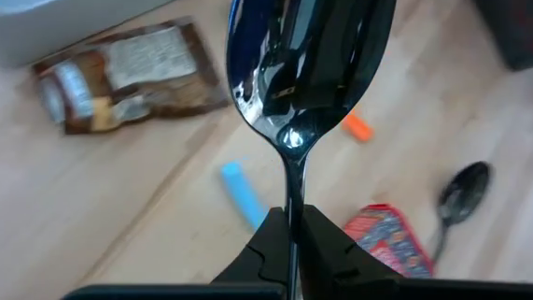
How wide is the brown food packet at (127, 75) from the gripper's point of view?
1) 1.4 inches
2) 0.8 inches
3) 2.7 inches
3)
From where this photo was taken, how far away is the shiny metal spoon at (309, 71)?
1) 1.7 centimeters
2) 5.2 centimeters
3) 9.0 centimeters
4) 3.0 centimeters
3)
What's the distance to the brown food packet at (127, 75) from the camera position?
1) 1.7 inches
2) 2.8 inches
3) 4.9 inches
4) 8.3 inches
4)
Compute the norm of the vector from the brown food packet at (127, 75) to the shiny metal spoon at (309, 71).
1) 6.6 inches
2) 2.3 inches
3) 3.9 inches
1)
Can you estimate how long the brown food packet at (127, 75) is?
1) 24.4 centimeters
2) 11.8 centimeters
2)
